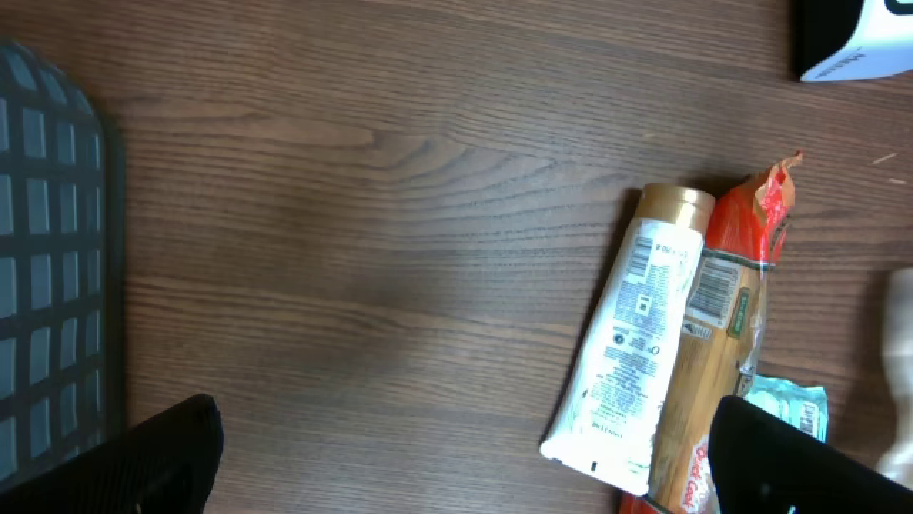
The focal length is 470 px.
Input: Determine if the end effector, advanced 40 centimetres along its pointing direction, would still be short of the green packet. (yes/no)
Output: No
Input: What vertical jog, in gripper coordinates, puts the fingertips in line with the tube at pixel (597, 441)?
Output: 19.1 centimetres down
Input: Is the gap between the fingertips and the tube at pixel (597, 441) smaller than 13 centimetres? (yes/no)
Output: No
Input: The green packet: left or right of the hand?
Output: Right
